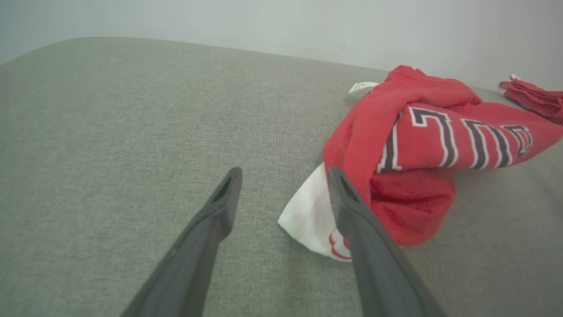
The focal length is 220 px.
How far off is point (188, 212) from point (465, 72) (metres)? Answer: Approximately 0.852 metres
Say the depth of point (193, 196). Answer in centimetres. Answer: Approximately 15.2 centimetres
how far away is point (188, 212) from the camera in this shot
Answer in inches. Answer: Approximately 5.7 inches
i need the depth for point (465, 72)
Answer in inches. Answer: Approximately 24.5 inches
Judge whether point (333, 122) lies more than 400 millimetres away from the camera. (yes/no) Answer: No
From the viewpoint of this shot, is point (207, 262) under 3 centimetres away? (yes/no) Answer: No
